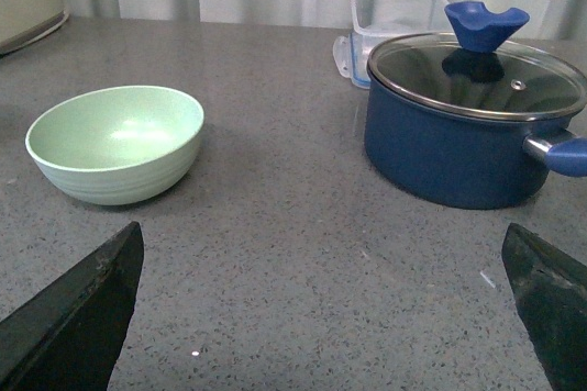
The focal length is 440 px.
Q: Distance the end effector must still advance to draw even with the dark blue saucepan @ [467, 120]?
A: about 19.3 centimetres
Q: What is the forward (approach-axis) distance from the jaw tips to the green bowl @ [115, 146]?
A: about 26.8 centimetres
Q: Find the left/right offset of the green bowl @ [115, 146] relative to the tips of the gripper.
A: left 15.9 centimetres
Q: The dark blue saucepan @ [467, 120] sits on which side of the fingers, left or right?
A: right
